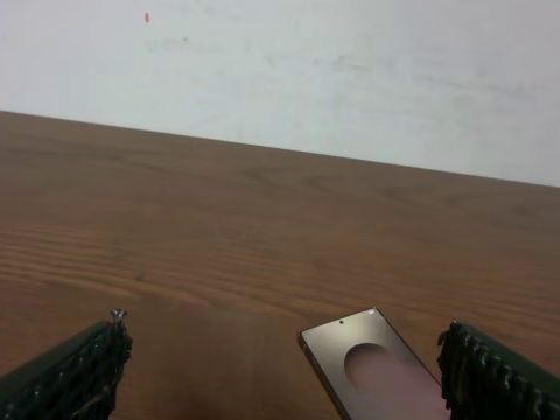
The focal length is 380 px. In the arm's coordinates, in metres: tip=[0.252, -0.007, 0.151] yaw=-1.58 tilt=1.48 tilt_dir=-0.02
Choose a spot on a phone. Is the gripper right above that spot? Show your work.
Phone: at (377, 372)
Spot straight below the gripper: below the picture
Gap right in the picture: about 0.090 m
Gap up in the picture: about 0.111 m
Picture right, in the arm's axes = (cos(yaw), sin(yaw)) = (cos(-1.58), sin(-1.58)) = (-0.009, -1.000)
Picture up, in the arm's axes = (-sin(yaw), cos(yaw)) = (1.000, -0.009)
Move = gap right * picture right + gap up * picture up = 0.090 * (-0.009, -1.000) + 0.111 * (1.000, -0.009) = (0.110, -0.091) m
Target = tip + move = (0.252, -0.007) + (0.110, -0.091) = (0.362, -0.098) m
Length of the move = sqrt(0.110^2 + (-0.091)^2) = 0.143 m
Lined up (within 0.02 m)? 0.143 >= 0.02, so no
